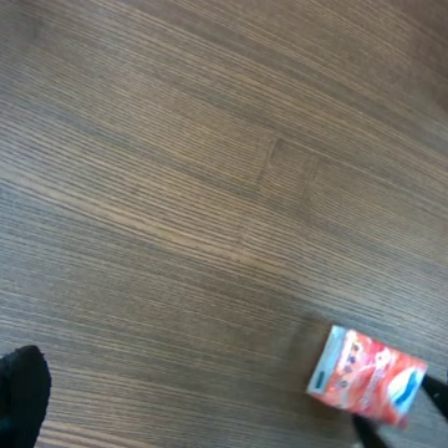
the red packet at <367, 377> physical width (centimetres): 6.8
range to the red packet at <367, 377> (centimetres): 27.4
